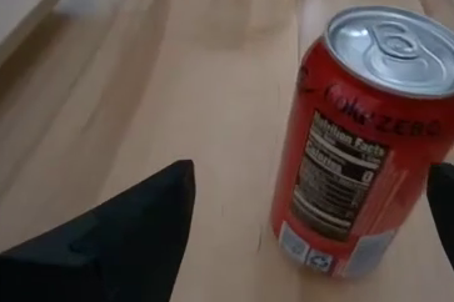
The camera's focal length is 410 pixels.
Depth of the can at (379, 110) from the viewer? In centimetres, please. ~12.8 cm
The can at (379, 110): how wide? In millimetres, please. ~58 mm
